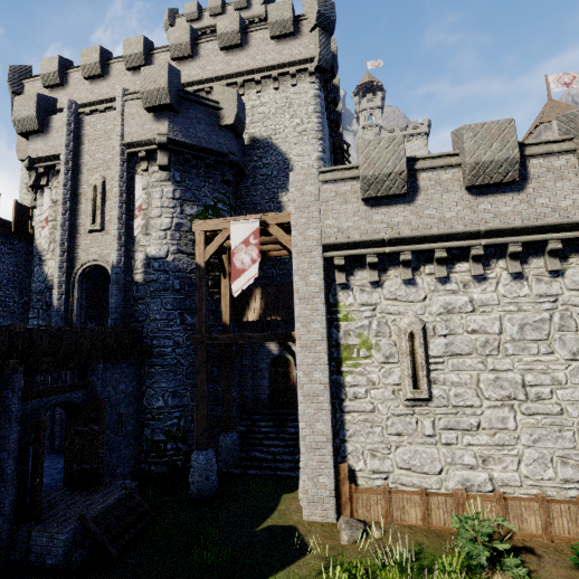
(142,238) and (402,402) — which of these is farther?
(142,238)

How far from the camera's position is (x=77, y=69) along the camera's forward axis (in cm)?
2198

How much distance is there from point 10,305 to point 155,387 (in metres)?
8.52

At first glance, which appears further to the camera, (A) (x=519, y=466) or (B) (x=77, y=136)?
(B) (x=77, y=136)

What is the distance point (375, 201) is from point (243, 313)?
31.0 ft

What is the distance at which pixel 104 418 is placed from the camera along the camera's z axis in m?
11.4

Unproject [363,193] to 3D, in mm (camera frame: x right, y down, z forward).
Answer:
(2281, -2962, 11148)

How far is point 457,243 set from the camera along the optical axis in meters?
10.9

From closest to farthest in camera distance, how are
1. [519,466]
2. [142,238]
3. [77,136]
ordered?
1. [519,466]
2. [142,238]
3. [77,136]

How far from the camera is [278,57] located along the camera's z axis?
64.1 feet

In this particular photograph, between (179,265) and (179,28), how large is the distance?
14999 mm

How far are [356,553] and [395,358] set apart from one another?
5172 mm

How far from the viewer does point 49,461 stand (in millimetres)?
13690

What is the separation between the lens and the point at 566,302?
1054 centimetres

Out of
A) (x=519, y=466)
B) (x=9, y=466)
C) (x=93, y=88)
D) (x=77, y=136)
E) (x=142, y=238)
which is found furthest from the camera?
(x=93, y=88)

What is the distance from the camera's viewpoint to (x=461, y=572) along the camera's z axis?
8.35 meters

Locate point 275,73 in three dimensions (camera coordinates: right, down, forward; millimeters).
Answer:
(-799, -11938, 19567)

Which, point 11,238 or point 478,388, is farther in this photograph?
point 11,238

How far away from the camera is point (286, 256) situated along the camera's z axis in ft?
60.6

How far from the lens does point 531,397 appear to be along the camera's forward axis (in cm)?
1041

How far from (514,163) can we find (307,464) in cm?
1052

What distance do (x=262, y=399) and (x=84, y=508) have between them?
906cm

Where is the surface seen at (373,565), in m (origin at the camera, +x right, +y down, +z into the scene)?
(1.95, 6.43, 8.53)
